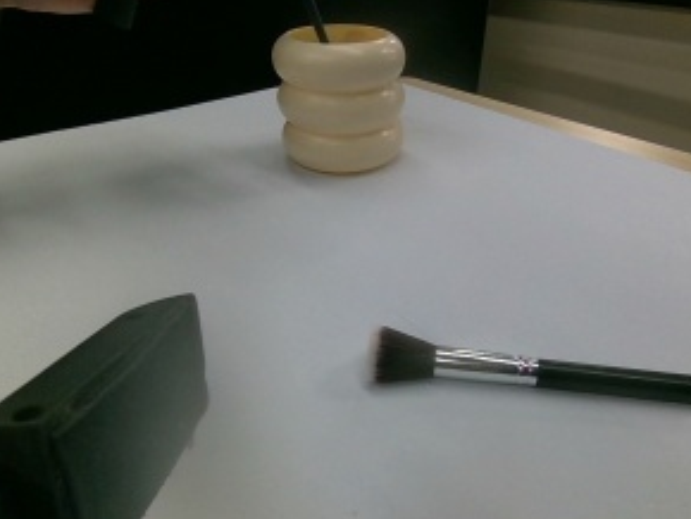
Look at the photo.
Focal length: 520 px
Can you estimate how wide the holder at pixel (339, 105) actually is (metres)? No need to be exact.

0.10 m, roughly.

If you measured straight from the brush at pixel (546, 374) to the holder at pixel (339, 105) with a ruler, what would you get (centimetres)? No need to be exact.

It comes to 26 cm.

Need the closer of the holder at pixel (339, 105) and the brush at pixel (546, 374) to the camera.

The brush, by the look of it.

